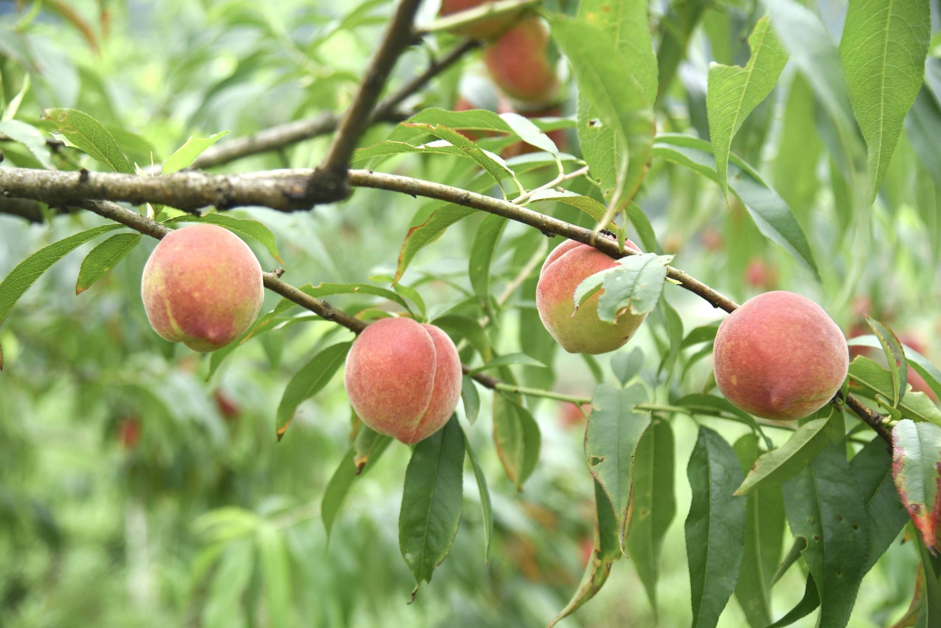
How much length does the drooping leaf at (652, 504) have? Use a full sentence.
The overall length of the drooping leaf at (652, 504) works out to 100 mm.
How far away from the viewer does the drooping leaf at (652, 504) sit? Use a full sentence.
The distance between the lens and the drooping leaf at (652, 504) is 536 mm.
